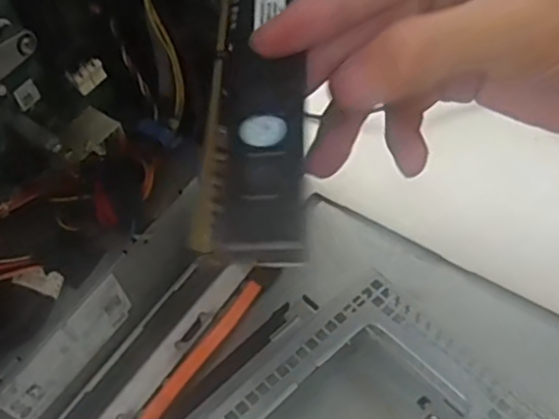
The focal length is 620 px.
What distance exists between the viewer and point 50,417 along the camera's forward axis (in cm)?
29.5

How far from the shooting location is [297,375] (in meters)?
0.277

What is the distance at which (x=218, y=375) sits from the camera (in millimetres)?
310

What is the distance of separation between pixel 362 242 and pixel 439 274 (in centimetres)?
4.6

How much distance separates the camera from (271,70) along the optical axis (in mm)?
196

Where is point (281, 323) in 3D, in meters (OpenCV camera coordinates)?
(0.000, 0.061, 0.327)

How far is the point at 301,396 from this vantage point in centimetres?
30.2

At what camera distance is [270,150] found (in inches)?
7.09

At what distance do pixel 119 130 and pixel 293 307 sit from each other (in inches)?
5.23

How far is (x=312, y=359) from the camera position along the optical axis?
0.281 m

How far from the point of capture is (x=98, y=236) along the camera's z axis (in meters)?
0.297

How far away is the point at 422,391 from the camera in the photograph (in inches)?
11.84

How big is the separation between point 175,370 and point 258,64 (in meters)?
0.192

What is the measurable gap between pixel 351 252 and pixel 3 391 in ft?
0.653

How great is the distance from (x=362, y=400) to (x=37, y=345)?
0.511 feet

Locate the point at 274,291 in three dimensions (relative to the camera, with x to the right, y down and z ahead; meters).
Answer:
(-0.004, 0.047, 0.345)

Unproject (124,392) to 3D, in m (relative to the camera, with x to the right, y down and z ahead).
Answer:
(-0.086, 0.100, 0.325)
